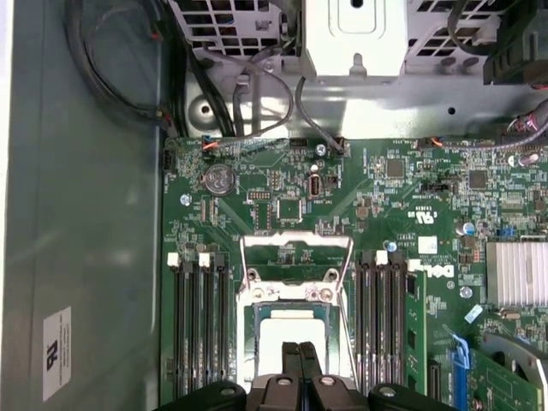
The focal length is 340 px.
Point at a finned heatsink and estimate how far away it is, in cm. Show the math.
Position in the image: (518, 274)
Edges: (517, 241), (517, 305)
Size in the image = 305 - 241 = 64 px
Actual size ≈ 4.2 cm
Distance = focal length * actual size / size in the image = 340 * 4.2 / 64 = 22.3 cm
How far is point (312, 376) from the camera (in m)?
0.114
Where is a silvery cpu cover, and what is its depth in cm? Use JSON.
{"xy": [295, 294], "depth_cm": 22.8}
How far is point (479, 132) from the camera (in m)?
0.251
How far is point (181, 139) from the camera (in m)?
0.240
